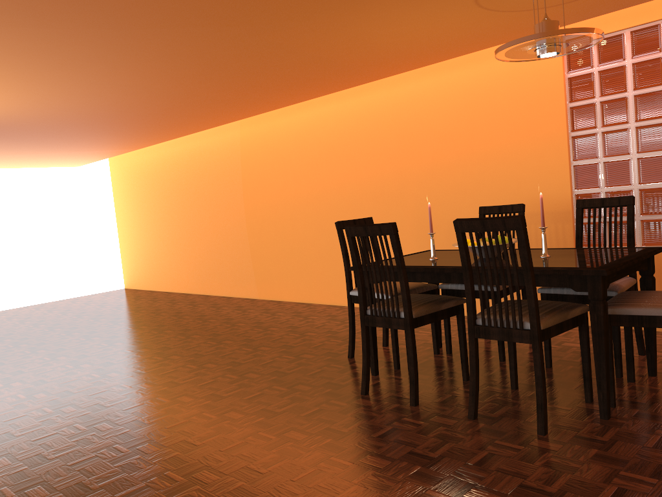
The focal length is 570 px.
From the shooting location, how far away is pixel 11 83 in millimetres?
3102

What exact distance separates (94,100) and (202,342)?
5.89 ft

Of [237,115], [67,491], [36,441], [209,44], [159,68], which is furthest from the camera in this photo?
[237,115]

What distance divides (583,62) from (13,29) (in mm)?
2986

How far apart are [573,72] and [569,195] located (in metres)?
0.73

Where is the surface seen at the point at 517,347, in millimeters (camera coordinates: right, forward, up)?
(1052, 3233, -556)

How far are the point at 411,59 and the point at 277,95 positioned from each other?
3.66 feet

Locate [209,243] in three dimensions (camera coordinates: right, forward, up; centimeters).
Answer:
(-136, 641, 5)

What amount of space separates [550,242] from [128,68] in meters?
2.71

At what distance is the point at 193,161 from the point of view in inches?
253

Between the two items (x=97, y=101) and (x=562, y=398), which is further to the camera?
(x=97, y=101)

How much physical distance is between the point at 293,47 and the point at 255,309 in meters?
2.93

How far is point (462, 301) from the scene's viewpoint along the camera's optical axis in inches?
107

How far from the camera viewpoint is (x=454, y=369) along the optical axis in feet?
9.63

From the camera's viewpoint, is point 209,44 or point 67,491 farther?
point 209,44

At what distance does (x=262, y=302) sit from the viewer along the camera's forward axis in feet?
18.6

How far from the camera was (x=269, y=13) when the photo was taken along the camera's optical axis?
7.82 feet

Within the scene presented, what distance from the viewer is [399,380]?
285 centimetres

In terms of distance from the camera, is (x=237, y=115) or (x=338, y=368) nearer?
(x=338, y=368)

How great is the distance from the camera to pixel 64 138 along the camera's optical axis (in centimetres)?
516

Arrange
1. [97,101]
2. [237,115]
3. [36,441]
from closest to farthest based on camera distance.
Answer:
[36,441] < [97,101] < [237,115]

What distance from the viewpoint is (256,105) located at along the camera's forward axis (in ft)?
14.6

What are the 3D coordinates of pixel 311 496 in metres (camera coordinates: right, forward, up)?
(-0.06, 1.80, -0.78)
